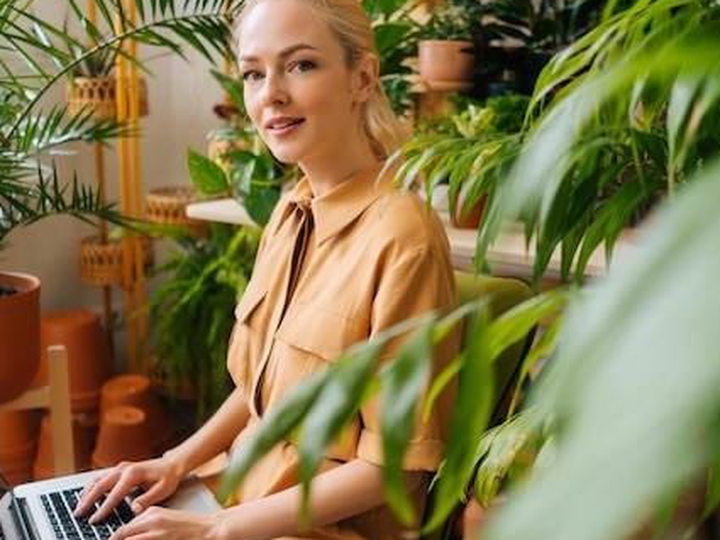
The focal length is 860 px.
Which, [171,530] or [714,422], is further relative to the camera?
[171,530]

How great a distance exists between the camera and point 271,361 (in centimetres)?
126

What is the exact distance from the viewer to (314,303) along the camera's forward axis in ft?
3.91

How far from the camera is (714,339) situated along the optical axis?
237 mm

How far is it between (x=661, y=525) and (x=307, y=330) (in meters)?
0.81

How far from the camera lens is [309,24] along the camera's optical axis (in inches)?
47.7

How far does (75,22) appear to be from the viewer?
2.72m

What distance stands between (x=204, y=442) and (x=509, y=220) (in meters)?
1.03

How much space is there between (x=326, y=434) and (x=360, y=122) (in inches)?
39.1

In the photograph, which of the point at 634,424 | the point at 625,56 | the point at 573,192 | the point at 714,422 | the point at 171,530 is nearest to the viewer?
the point at 634,424

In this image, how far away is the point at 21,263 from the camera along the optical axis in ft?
8.76

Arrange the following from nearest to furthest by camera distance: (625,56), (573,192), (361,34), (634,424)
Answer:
(634,424) → (625,56) → (573,192) → (361,34)

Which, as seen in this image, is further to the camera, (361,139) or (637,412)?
(361,139)

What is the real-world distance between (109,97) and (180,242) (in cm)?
45

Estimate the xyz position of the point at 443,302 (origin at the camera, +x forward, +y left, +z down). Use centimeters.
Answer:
(111, -11, 4)

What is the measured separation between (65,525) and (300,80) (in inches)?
27.5

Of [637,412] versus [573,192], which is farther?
[573,192]

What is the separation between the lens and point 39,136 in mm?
1723

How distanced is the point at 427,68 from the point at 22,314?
1063 mm

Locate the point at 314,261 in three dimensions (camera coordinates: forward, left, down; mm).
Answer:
(1257, 67, -12)

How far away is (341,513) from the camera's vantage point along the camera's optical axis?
109 centimetres

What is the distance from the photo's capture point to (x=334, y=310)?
3.78 ft

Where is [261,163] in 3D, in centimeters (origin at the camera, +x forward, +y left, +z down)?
(207, 23, -25)
